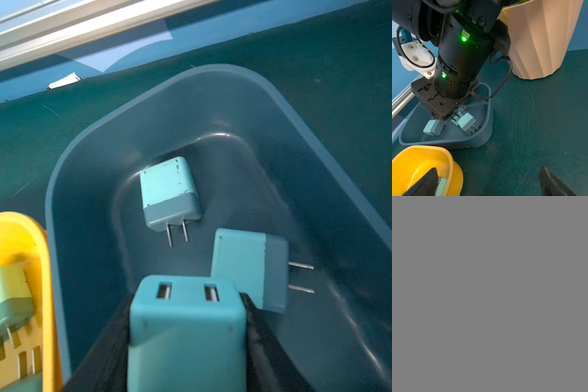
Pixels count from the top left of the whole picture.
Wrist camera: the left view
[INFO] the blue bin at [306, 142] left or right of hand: right
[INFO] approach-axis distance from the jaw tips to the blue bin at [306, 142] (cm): 5
